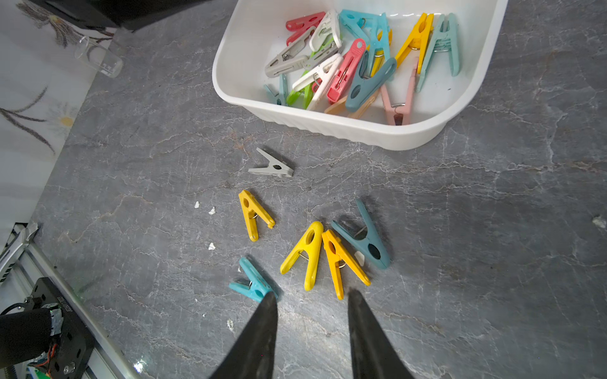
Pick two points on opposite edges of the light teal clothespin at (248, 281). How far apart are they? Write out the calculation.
True span: about 2.8 cm
Endpoints: (237, 291), (259, 273)
Span in the image = sqrt((259 - 237)^2 + (291 - 273)^2) = 28 px
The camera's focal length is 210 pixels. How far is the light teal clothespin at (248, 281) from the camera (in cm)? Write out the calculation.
Distance from the camera = focal length * true span / span in the image = 210 * 2.8 / 28 = 21.0 cm
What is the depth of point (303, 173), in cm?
23.8
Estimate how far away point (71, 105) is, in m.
0.51
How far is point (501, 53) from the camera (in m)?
0.19
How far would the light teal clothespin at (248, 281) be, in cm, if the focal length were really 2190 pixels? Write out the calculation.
Distance from the camera = focal length * true span / span in the image = 2190 * 2.8 / 28 = 219.0 cm
